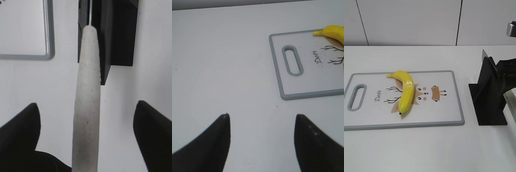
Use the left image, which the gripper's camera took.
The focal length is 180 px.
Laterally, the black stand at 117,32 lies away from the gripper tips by 4 cm to the right.
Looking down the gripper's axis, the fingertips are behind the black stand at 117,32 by 14 cm.
